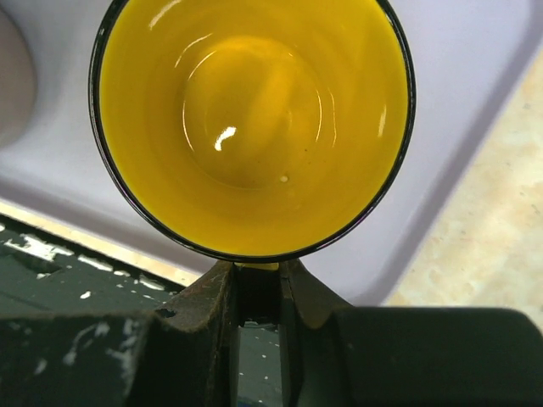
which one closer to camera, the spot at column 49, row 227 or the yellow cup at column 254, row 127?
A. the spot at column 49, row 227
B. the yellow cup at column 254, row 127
B
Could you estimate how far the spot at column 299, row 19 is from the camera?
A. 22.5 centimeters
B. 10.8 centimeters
B
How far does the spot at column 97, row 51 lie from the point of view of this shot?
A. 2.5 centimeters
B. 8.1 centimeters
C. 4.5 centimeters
B
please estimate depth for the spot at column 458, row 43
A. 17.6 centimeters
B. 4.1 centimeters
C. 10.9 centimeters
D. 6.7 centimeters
A
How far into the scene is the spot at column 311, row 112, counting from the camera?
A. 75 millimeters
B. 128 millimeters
B
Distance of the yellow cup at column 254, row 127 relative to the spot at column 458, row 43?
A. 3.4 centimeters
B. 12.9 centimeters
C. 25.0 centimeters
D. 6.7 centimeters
B
